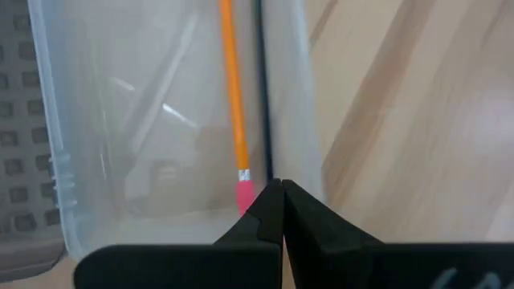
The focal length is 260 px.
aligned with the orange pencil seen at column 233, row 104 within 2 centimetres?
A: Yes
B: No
B
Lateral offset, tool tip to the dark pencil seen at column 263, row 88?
0.8 centimetres left
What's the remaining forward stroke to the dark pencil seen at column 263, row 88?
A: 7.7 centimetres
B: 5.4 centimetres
A
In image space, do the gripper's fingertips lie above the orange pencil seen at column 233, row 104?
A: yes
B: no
B
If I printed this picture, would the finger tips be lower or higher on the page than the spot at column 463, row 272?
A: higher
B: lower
A
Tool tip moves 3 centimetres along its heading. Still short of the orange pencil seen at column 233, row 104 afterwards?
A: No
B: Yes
B
